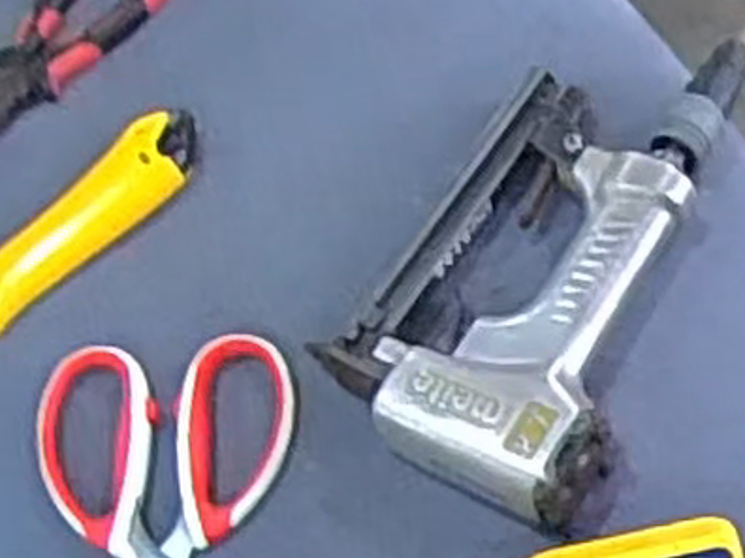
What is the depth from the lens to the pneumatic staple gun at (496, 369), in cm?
58.2
